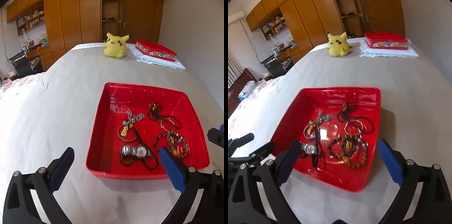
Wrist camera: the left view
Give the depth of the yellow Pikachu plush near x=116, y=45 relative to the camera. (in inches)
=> 19.8 in.
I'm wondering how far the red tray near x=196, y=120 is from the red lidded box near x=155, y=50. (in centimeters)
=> 53.0 cm.
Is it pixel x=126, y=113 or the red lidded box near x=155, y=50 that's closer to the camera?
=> Pixel x=126, y=113.
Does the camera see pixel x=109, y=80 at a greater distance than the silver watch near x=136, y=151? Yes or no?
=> Yes.
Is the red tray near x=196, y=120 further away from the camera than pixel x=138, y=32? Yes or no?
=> No.
